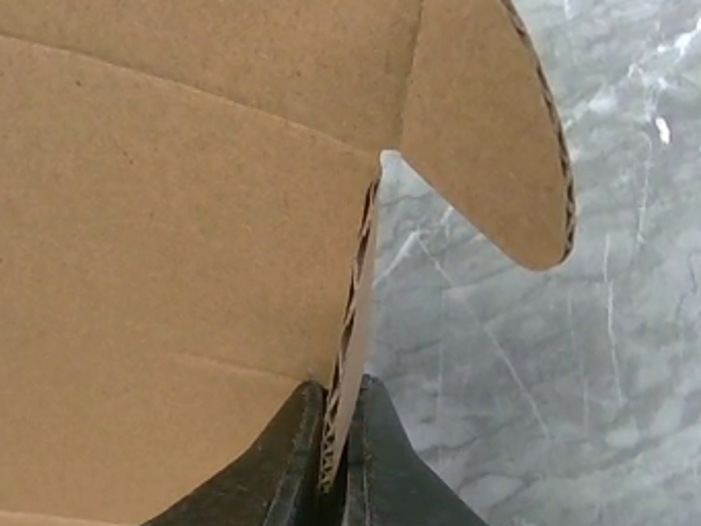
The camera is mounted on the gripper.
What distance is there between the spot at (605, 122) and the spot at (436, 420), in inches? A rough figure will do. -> It comes to 4 inches.
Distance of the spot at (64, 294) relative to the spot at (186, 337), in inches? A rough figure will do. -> Roughly 1 inch in a straight line.
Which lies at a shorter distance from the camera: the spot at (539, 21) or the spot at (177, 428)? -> the spot at (177, 428)
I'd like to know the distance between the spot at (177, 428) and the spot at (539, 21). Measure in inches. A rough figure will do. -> 7 inches or so.
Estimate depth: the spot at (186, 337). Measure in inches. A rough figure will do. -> Around 6 inches.
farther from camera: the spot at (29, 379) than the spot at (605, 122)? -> no
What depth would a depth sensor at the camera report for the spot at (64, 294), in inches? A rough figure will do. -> 6 inches or so.
